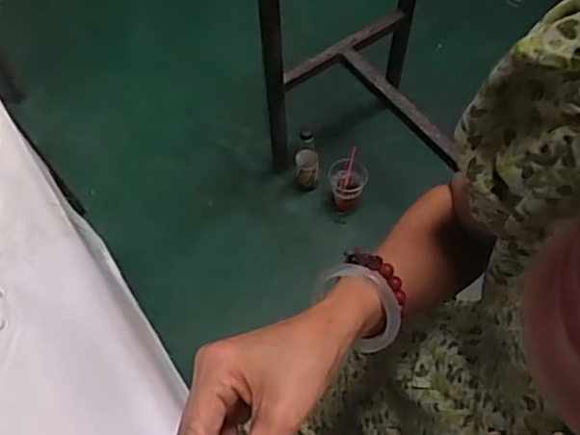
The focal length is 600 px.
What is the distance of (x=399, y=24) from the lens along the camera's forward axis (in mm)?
1327

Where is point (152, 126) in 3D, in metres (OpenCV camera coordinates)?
(-0.374, -0.248, 1.627)

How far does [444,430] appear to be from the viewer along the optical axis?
0.478 meters

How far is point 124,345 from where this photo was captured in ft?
1.858

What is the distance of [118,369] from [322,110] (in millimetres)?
1102

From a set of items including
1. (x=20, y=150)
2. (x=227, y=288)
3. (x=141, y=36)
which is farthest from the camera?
(x=141, y=36)

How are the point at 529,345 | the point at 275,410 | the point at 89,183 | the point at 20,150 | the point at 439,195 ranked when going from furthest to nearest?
the point at 89,183, the point at 20,150, the point at 439,195, the point at 529,345, the point at 275,410

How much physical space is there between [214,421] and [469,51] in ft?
4.996

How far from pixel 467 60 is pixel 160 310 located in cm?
105.5

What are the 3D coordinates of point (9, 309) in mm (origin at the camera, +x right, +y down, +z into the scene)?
(-271, 89, 576)

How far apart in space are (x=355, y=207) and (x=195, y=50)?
77.8 cm

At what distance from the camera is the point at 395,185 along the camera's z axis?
149.0 centimetres

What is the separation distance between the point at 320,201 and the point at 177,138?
44.2cm

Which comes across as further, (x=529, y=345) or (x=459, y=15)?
(x=459, y=15)

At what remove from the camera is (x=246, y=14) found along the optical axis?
69.15 inches

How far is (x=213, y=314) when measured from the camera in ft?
4.472

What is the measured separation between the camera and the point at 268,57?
124.4 cm

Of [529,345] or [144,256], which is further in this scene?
[144,256]

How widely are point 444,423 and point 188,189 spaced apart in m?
1.234

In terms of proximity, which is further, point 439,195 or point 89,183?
point 89,183

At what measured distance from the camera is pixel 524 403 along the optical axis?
36.1 centimetres

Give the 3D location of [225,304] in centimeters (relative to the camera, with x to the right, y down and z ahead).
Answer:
(-14.8, 20.1, 137.9)

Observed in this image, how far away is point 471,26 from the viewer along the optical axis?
1545 mm
